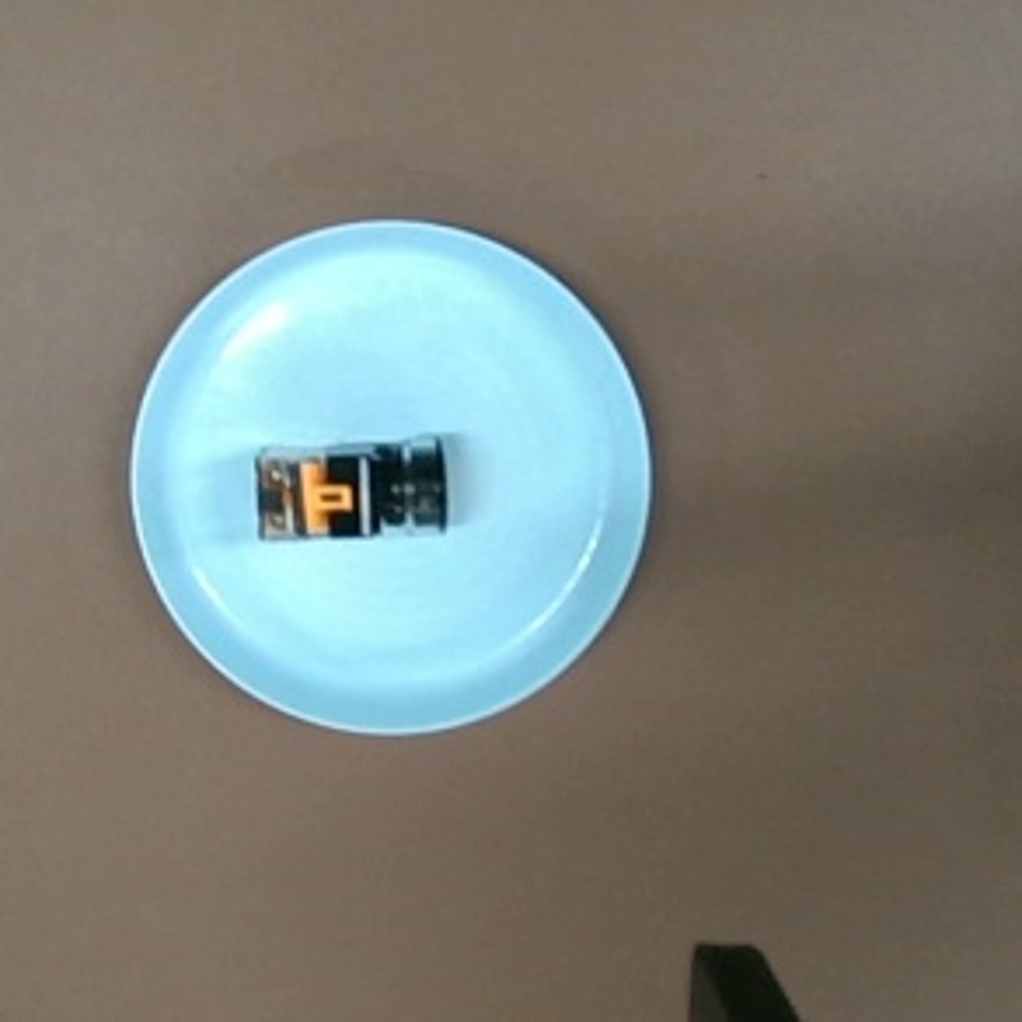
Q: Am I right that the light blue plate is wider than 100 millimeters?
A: Yes.
